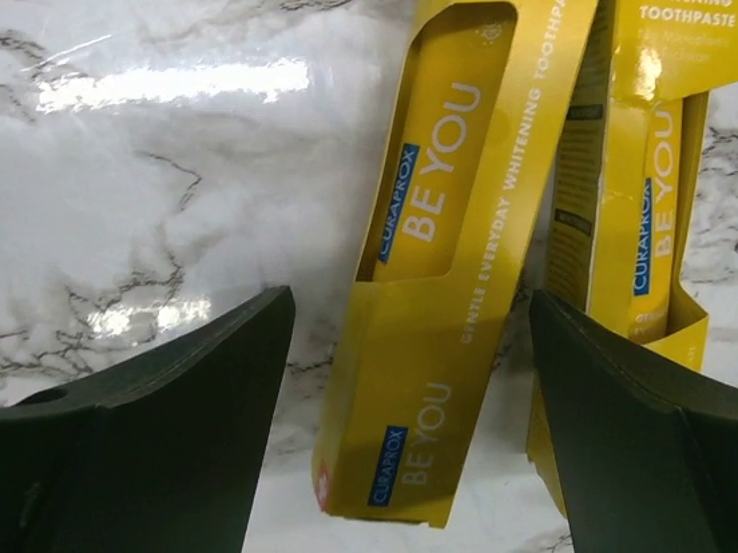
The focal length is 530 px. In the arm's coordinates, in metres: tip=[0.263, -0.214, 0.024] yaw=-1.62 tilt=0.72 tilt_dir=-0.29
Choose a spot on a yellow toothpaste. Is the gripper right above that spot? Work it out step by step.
Yellow toothpaste: pixel (465, 44)
Going straight down, the gripper lands at: (406, 304)
Gap right in the picture ≈ 0.011 m
Gap up in the picture ≈ 0.067 m
Picture right, in the arm's axes = (cos(yaw), sin(yaw)) = (cos(-1.62), sin(-1.62)) = (-0.049, -0.999)
Picture up, in the arm's axes = (-sin(yaw), cos(yaw)) = (0.999, -0.049)
Move = gap right × picture right + gap up × picture up = 0.011 × (-0.049, -0.999) + 0.067 × (0.999, -0.049) = (0.066, -0.014) m
New position = tip + move = (0.263, -0.214) + (0.066, -0.014) = (0.329, -0.228) m
Distance to move = √(0.066² + (-0.014)²) = 0.067 m
Lined up (within 0.02 m)? 0.067 ≥ 0.02, so no
